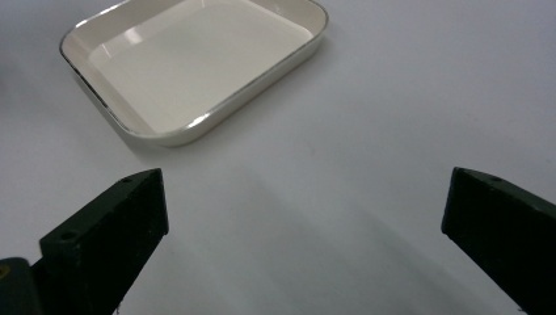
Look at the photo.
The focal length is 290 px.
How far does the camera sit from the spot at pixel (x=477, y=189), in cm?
7.6 cm
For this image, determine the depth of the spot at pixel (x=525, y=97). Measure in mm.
158 mm
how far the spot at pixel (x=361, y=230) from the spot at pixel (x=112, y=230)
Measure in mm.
97 mm
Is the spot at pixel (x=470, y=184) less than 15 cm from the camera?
yes
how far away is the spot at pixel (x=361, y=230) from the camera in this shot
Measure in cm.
12.5 cm
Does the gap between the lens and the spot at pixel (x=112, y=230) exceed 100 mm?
no
